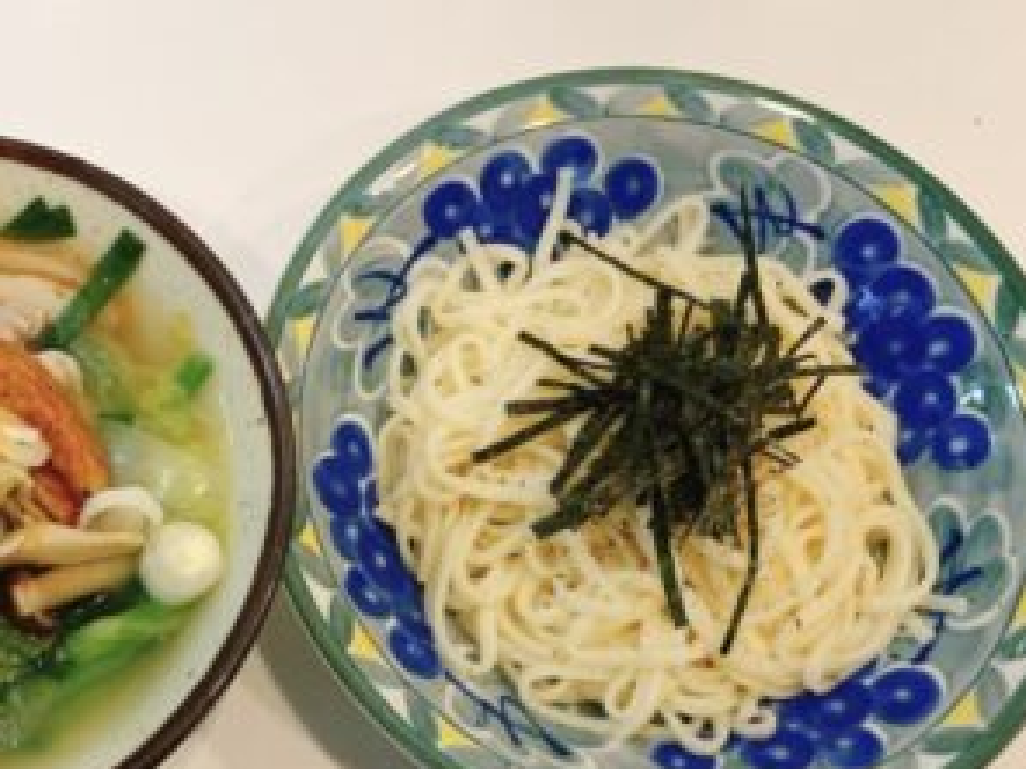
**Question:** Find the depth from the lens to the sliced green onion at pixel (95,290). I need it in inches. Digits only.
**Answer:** 20.3

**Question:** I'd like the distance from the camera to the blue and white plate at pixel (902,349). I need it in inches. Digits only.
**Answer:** 22.3

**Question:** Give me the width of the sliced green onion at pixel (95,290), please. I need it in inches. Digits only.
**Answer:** 0.3

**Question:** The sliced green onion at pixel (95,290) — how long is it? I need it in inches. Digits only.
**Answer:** 1.5

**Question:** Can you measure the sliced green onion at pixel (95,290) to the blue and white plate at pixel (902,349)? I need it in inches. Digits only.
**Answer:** 9.4

